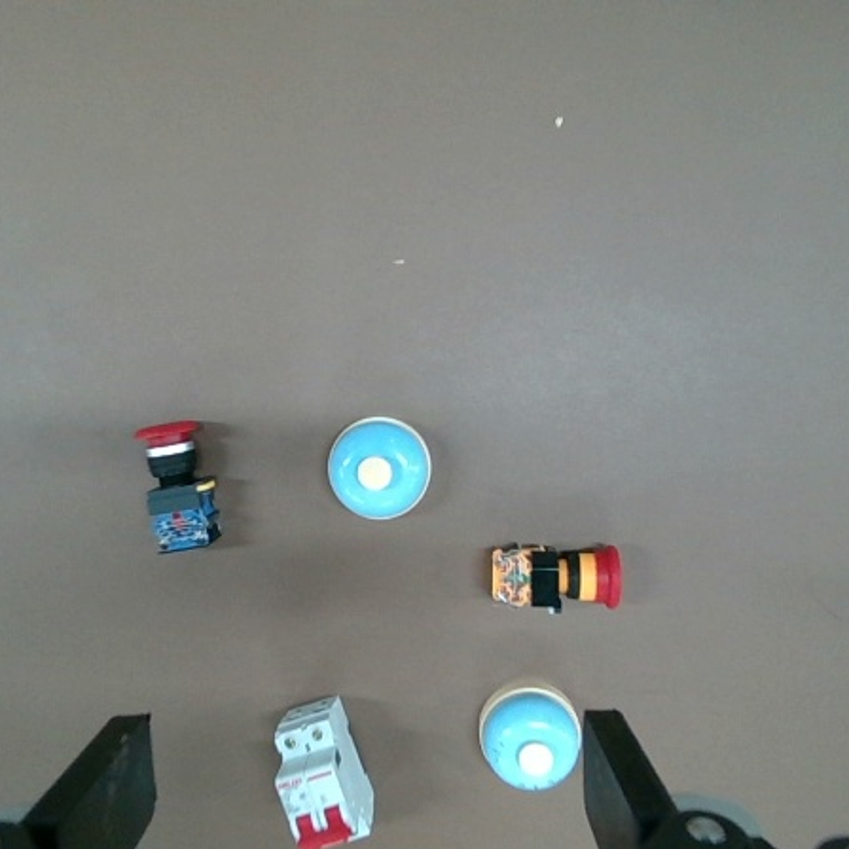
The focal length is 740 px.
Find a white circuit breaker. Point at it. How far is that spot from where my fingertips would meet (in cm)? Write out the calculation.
Where the fingertips would meet: at (367, 724), depth ≈ 16.4 cm
White circuit breaker: at (325, 791), depth ≈ 41.8 cm
Forward = object depth − fingertip depth = 41.8 − 16.4 = 25.4 cm
Right of the fingertips ≈ -4.1 cm
Down from the fingertips ≈ 13.1 cm
Total distance = √(forward² + right² + down²) = √(25.4² + (-4.1)² + 13.1²) = 28.9 cm
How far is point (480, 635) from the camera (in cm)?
47.3
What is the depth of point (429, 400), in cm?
46.2
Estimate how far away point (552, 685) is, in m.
0.47
